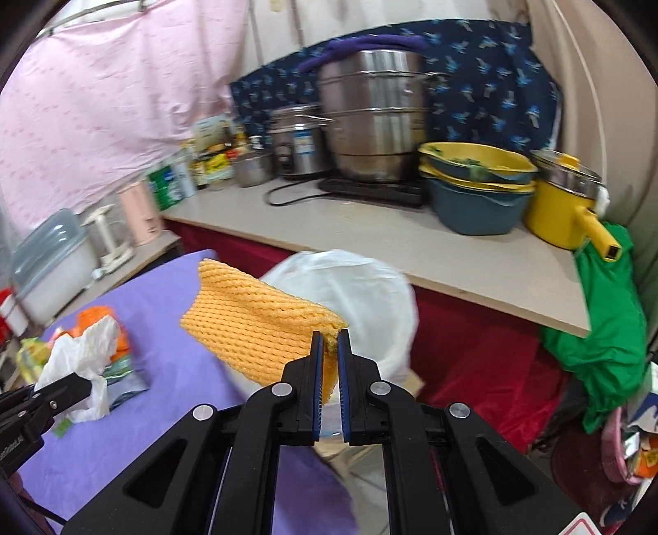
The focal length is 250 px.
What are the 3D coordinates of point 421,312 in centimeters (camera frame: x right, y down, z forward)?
(18.2, 7.2, 48.7)

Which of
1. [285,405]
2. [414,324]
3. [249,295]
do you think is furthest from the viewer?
[414,324]

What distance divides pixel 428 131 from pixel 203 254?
614 millimetres

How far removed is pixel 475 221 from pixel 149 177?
3.793 feet

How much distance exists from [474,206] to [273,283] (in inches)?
13.89

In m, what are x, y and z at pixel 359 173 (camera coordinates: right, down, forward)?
(0.067, -0.238, 0.556)

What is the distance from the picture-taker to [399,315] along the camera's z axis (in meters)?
0.311

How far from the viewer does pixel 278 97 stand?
3.003ft

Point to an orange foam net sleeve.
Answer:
(255,325)

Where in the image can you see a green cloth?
(609, 329)

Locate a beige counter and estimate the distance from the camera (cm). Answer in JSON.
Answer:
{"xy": [370, 243], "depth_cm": 43.2}

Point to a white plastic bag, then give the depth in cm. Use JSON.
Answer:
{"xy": [370, 296], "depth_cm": 39.0}

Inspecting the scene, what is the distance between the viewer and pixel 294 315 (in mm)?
133

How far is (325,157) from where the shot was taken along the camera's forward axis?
0.757 meters

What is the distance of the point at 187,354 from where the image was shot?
0.329 meters

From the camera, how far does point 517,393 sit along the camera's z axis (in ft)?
1.267

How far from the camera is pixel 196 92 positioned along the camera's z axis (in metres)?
0.866

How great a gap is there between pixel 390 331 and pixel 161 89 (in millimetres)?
1331

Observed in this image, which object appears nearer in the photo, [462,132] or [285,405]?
[285,405]

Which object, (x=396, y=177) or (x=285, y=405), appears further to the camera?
(x=396, y=177)

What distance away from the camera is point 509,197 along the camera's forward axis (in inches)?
12.78
